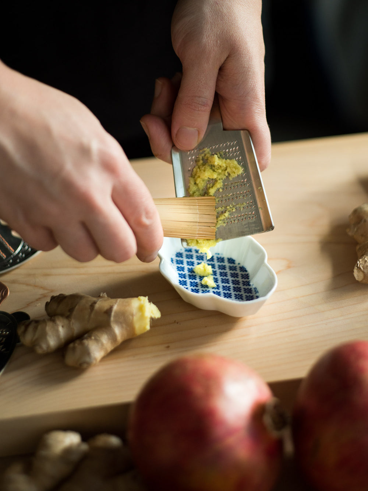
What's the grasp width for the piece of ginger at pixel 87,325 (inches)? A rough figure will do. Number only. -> 2
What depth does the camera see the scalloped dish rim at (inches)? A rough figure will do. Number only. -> 17
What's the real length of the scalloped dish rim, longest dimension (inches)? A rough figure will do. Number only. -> 3
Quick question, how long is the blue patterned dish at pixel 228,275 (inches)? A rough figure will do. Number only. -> 4
